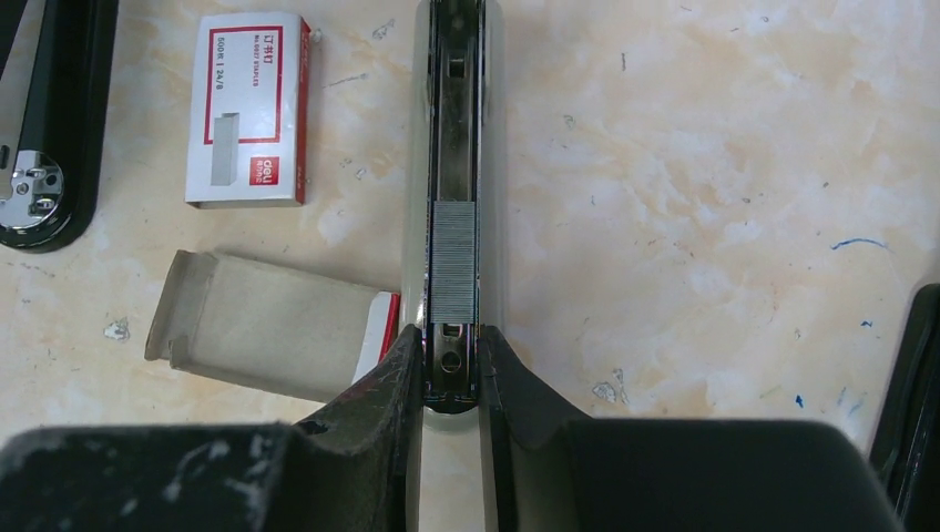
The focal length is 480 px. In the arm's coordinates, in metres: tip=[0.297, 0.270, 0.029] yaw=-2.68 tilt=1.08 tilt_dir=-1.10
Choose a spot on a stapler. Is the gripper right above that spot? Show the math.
Stapler: pixel (53, 89)
Where the gripper would land: (457, 335)
Offset right in the picture: about -0.149 m
Offset up in the picture: about 0.089 m
Picture right, in the arm's axes = (cos(yaw), sin(yaw)) = (cos(-2.68), sin(-2.68)) = (-0.895, -0.445)
Picture up, in the arm's axes = (-sin(yaw), cos(yaw)) = (0.445, -0.895)
Move = offset right * picture right + offset up * picture up = -0.149 * (-0.895, -0.445) + 0.089 * (0.445, -0.895) = (0.173, -0.013) m
Target = tip + move = (0.297, 0.270) + (0.173, -0.013) = (0.470, 0.257) m
Length of the move = sqrt(0.173^2 + (-0.013)^2) = 0.173 m
Lined up (within 0.02 m)? 0.173 >= 0.02, so no
